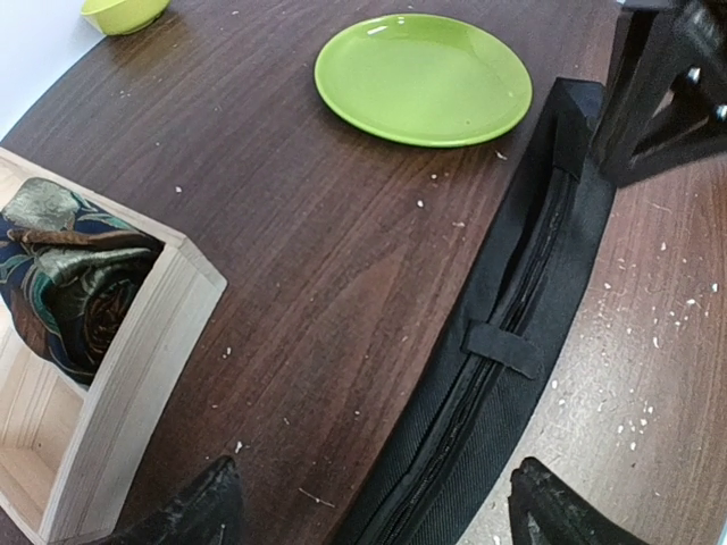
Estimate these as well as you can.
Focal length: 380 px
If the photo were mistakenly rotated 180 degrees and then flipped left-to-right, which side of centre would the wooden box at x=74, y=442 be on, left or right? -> left
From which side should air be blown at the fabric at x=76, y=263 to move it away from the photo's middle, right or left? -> right
